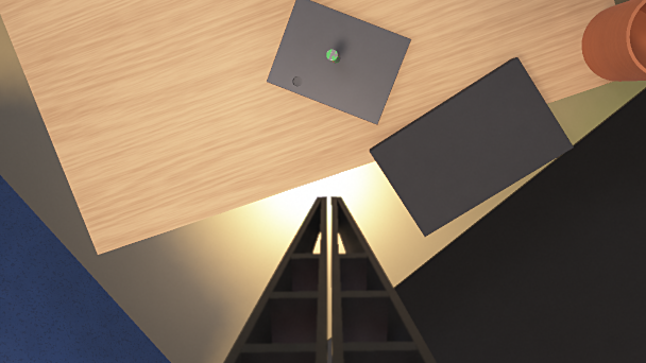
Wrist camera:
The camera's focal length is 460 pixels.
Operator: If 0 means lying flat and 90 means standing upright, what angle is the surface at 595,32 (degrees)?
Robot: roughly 90°
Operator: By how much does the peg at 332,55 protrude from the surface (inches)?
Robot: roughly 1.8 inches
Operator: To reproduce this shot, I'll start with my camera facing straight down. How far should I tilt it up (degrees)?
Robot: roughly 13°
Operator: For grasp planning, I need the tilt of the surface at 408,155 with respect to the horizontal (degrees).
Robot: roughly 0°
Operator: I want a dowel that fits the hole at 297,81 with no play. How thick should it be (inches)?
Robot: roughly 0.4 inches
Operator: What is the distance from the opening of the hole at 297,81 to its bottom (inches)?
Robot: roughly 0.2 inches
